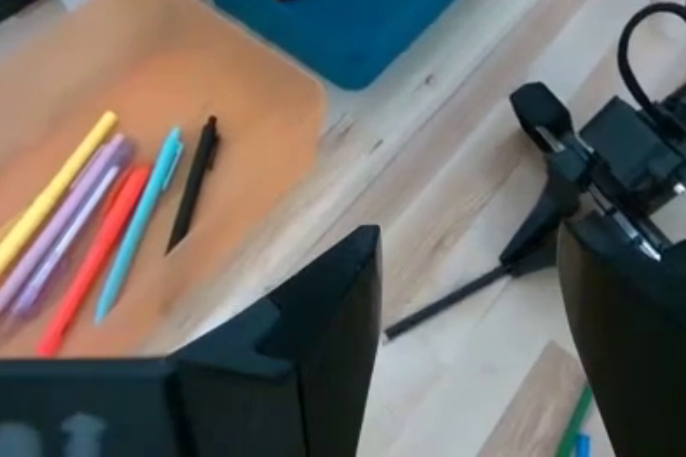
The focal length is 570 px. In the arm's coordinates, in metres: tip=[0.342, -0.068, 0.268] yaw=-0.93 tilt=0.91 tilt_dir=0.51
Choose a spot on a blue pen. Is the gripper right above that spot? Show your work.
Blue pen: at (168, 159)
Where the gripper would land: (364, 417)
Error right in the image ~ -0.148 m
Error up in the image ~ 0.165 m
Image right, in the arm's axes = (cos(yaw), sin(yaw)) = (cos(-0.93), sin(-0.93)) = (0.598, -0.802)
Image up, in the arm's axes = (-sin(yaw), cos(yaw)) = (0.802, 0.598)
Move = error right * image right + error up * image up = -0.148 * (0.598, -0.802) + 0.165 * (0.802, 0.598) = (0.044, 0.217) m
Goal = tip + move = (0.342, -0.068) + (0.044, 0.217) = (0.386, 0.149) m
Distance to move = sqrt(0.044**2 + 0.217**2) = 0.221 m
Lined up (within 0.02 m)? 0.221 >= 0.02, so no
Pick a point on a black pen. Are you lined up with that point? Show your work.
Black pen: at (210, 140)
Where the gripper would land: (364, 417)
Error right in the image ~ -0.122 m
Error up in the image ~ 0.183 m
Image right, in the arm's axes = (cos(yaw), sin(yaw)) = (cos(-0.93), sin(-0.93)) = (0.598, -0.802)
Image up, in the arm's axes = (-sin(yaw), cos(yaw)) = (0.802, 0.598)
Move = error right * image right + error up * image up = -0.122 * (0.598, -0.802) + 0.183 * (0.802, 0.598) = (0.074, 0.207) m
Goal = tip + move = (0.342, -0.068) + (0.074, 0.207) = (0.416, 0.139) m
Distance to move = sqrt(0.074**2 + 0.207**2) = 0.220 m
Lined up (within 0.02 m)? 0.220 >= 0.02, so no
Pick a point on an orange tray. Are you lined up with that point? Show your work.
Orange tray: at (140, 56)
Where the gripper would land: (364, 417)
Error right in the image ~ -0.190 m
Error up in the image ~ 0.257 m
Image right, in the arm's axes = (cos(yaw), sin(yaw)) = (cos(-0.93), sin(-0.93)) = (0.598, -0.802)
Image up, in the arm's axes = (-sin(yaw), cos(yaw)) = (0.802, 0.598)
Move = error right * image right + error up * image up = -0.190 * (0.598, -0.802) + 0.257 * (0.802, 0.598) = (0.092, 0.306) m
Goal = tip + move = (0.342, -0.068) + (0.092, 0.306) = (0.434, 0.238) m
Distance to move = sqrt(0.092**2 + 0.306**2) = 0.320 m
Lined up (within 0.02 m)? 0.320 >= 0.02, so no
